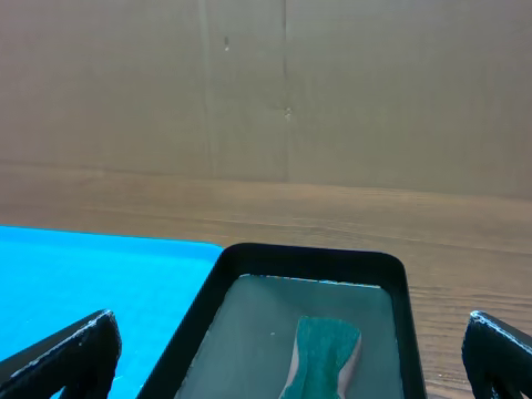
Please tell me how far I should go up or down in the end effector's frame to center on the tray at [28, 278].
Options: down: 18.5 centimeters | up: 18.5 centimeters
down: 18.5 centimeters
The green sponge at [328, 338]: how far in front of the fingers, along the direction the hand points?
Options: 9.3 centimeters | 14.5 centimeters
14.5 centimeters
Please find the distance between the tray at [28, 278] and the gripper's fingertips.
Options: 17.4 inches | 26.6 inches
17.4 inches
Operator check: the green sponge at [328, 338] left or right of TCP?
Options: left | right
right
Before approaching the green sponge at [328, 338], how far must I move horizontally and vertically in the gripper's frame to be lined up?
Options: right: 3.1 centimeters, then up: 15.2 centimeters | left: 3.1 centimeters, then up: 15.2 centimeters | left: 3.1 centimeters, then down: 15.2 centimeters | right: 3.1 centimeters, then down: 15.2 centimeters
right: 3.1 centimeters, then down: 15.2 centimeters
